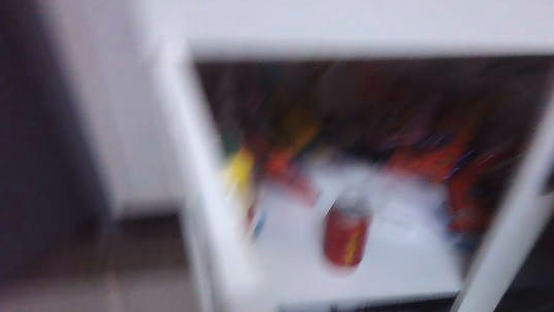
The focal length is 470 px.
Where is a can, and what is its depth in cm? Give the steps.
Position in the image: (346, 235)
Endpoints: (338, 268), (353, 191)
Size in the image = sqrt((353 - 338)^2 + (268 - 191)^2) = 78 px
True size ≈ 12.4 cm
Distance = focal length * true size / size in the image = 470 * 12.4 / 78 = 74.7 cm
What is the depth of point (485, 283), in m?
0.718
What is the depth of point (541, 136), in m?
0.522
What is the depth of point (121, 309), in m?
1.193
